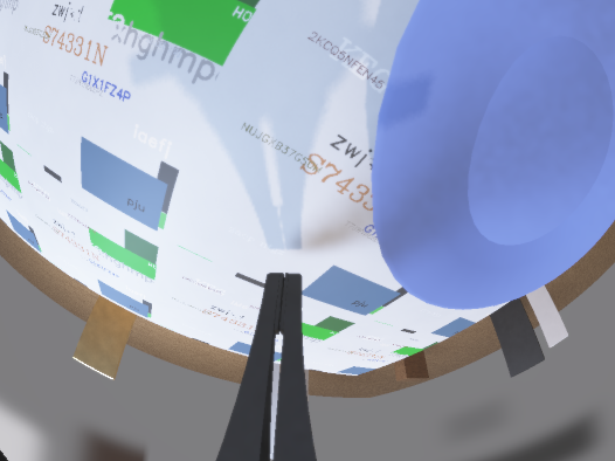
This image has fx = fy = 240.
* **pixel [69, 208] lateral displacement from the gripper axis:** left 16 centimeters
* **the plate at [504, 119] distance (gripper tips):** 13 centimeters
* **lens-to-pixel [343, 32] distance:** 6 centimeters
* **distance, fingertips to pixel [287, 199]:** 4 centimeters
